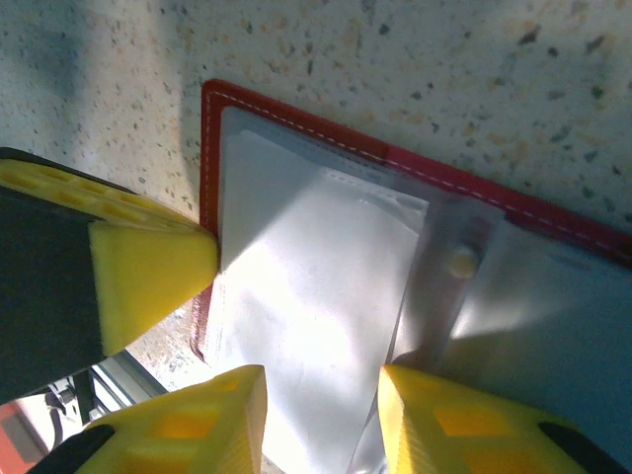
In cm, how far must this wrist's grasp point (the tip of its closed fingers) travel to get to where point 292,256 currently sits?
3.3

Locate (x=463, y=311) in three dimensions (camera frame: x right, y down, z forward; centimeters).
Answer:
(3.0, 1.4, 7.8)

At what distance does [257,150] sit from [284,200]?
0.051ft

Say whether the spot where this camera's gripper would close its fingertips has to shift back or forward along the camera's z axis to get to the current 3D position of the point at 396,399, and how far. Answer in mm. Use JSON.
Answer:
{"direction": "back", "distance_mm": 18}

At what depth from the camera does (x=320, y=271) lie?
9.7 cm

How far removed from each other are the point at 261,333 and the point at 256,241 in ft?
0.100

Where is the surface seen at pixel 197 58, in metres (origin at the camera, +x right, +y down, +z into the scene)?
(-0.034, -0.051, 0.108)

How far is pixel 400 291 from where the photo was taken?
0.085 meters

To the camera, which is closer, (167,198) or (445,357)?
(445,357)

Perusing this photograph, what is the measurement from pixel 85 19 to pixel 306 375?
0.145 metres

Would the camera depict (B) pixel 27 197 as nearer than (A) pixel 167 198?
Yes

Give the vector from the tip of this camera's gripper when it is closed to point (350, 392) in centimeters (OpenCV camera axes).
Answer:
(0.7, 0.6, 1.0)

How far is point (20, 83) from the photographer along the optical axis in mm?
189

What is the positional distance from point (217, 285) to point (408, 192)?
0.256ft

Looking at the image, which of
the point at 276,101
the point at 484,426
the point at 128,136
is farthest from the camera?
the point at 128,136

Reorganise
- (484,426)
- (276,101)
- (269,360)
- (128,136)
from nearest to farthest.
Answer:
(484,426) < (276,101) < (269,360) < (128,136)

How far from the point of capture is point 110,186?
0.410ft

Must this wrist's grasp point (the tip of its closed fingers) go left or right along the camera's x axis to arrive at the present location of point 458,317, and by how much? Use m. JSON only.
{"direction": "right", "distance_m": 0.028}

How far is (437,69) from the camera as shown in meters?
0.071

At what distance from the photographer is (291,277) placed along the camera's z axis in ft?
0.343

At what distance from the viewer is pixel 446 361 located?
0.084 meters

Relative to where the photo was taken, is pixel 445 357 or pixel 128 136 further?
pixel 128 136

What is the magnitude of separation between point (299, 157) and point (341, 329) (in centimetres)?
4.4

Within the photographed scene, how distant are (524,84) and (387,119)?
2.6cm

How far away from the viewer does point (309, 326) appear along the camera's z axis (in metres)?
0.105

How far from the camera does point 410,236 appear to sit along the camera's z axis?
80 millimetres

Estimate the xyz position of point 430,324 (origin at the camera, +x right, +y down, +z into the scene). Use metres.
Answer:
(0.024, 0.018, 0.083)
